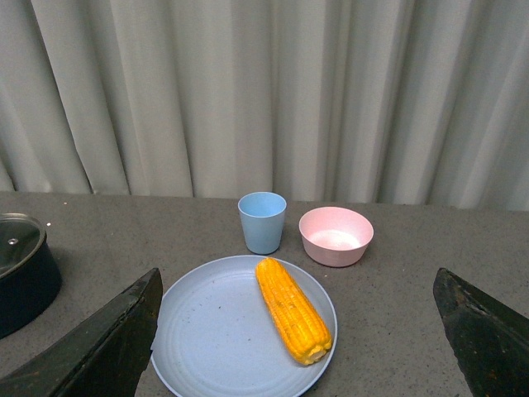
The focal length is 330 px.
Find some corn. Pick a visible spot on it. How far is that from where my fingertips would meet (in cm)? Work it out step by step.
Where the fingertips would meet: at (290, 276), depth ≈ 10.0 cm
Corn: at (306, 335), depth ≈ 35.7 cm
Forward = object depth − fingertip depth = 35.7 − 10.0 = 25.7 cm
Right of the fingertips ≈ 3.7 cm
Down from the fingertips ≈ 12.2 cm
Distance = √(forward² + right² + down²) = √(25.7² + 3.7² + 12.2²) = 28.7 cm
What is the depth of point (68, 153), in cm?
69.1
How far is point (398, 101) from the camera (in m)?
0.625
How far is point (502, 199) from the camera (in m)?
0.674
